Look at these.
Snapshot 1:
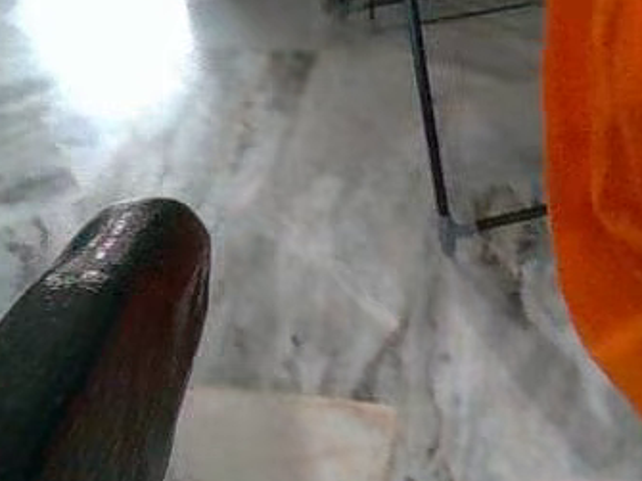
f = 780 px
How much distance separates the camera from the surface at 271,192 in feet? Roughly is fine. ~4 feet
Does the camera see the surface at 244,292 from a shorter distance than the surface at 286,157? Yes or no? yes
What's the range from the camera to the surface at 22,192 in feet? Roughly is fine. ~5 feet
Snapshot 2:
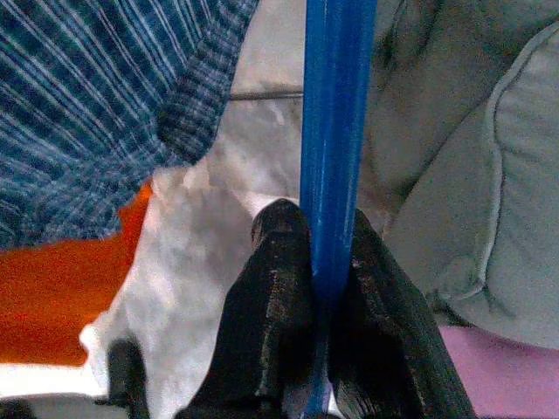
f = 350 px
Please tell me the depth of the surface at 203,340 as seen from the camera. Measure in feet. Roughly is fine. ~2 feet
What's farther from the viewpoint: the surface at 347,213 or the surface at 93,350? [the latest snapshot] the surface at 93,350
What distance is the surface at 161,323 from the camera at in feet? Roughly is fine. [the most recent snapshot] ~2 feet
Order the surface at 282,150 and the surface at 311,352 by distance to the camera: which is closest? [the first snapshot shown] the surface at 311,352
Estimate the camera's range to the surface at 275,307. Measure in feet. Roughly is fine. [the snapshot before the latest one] ~4 feet
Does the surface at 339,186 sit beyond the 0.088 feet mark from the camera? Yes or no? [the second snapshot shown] yes
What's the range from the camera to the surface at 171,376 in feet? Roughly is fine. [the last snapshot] ~2 feet
